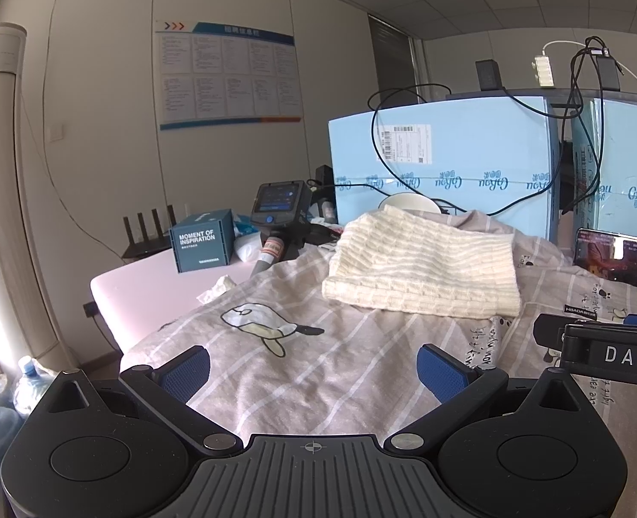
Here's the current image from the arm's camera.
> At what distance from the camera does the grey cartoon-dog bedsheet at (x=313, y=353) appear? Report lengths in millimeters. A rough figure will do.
About 281mm
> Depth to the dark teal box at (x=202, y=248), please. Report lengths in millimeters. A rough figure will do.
About 608mm
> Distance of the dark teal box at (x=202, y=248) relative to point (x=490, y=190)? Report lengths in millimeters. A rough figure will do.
About 540mm
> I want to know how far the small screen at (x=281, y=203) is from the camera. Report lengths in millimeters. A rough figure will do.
About 474mm
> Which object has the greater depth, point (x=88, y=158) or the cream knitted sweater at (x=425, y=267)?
Point (x=88, y=158)
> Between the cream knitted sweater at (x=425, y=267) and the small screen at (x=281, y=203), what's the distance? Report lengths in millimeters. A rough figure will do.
About 231mm
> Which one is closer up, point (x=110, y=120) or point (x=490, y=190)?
Point (x=490, y=190)
